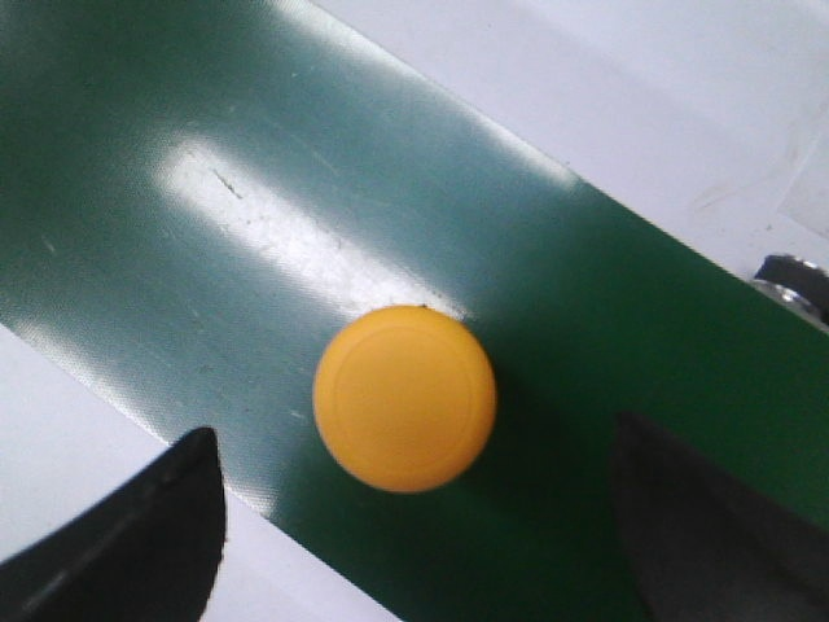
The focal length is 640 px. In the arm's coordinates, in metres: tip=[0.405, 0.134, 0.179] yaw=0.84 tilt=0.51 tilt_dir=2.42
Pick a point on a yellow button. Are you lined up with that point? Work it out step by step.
Yellow button: at (404, 382)
Where the gripper would land: (426, 456)
Gap right in the image ≈ -0.005 m
Gap up in the image ≈ 0.017 m
Image right, in the arm's axes = (cos(yaw), sin(yaw)) = (cos(0.84), sin(0.84)) = (0.667, 0.745)
Image up, in the arm's axes = (-sin(yaw), cos(yaw)) = (-0.745, 0.667)
Move = gap right × image right + gap up × image up = -0.005 × (0.667, 0.745) + 0.017 × (-0.745, 0.667) = (-0.016, 0.008) m
New position = tip + move = (0.405, 0.134) + (-0.016, 0.008) = (0.389, 0.142) m
Length of the move = √((-0.016)² + 0.008²) = 0.018 m
Lined up (within 0.02 m)? 0.018 < 0.02, so yes
